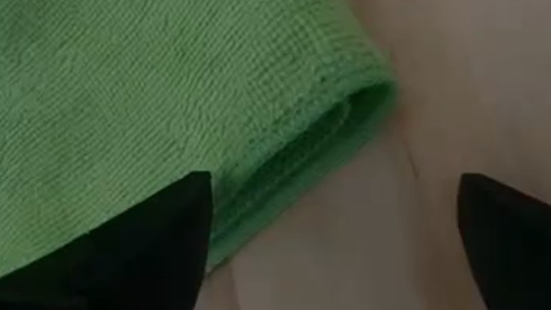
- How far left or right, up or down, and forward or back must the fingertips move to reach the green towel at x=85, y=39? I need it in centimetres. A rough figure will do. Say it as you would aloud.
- seven centimetres to the left; two centimetres up; five centimetres forward
